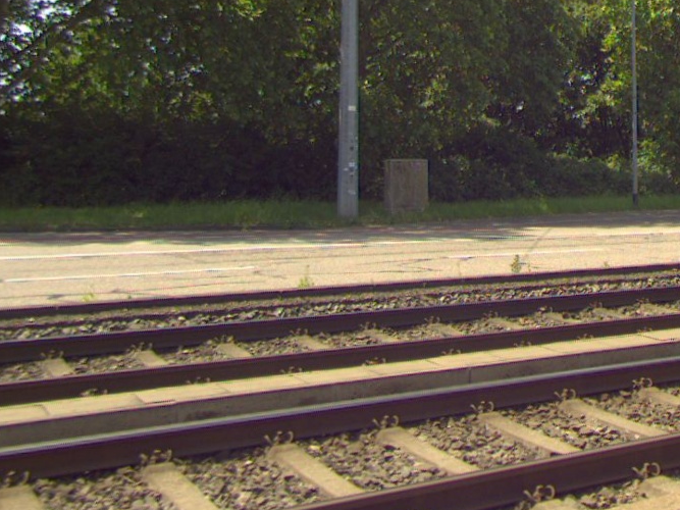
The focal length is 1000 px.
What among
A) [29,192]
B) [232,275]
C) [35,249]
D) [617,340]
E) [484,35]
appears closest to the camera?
[617,340]

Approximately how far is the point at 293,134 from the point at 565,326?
23661mm

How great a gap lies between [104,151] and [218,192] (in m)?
3.41

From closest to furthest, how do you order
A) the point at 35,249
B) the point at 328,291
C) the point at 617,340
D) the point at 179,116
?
the point at 617,340, the point at 328,291, the point at 35,249, the point at 179,116

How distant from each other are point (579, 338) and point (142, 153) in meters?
25.5

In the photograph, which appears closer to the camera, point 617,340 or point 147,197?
point 617,340

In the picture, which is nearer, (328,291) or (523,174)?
(328,291)

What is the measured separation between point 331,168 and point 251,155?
268cm

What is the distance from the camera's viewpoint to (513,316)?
10.0 m

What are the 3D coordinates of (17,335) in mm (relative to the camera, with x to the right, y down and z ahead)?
(-2586, 595, 8950)

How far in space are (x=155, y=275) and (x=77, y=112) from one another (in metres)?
19.4

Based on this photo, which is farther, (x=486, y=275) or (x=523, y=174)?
(x=523, y=174)

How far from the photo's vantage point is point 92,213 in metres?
26.3

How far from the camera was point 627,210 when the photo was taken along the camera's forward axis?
27.8 metres

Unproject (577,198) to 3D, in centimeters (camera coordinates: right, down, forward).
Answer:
(691, -153, 2862)

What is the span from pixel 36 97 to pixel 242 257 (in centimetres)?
2119

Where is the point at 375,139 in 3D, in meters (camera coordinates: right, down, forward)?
(1.03, -3.12, 28.42)

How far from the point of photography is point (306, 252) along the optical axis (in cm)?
1598

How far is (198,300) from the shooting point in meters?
9.72

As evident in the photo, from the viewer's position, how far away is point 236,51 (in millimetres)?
32244

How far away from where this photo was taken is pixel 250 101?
2779 cm

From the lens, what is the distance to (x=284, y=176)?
31598 mm

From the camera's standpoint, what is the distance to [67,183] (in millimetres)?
31037
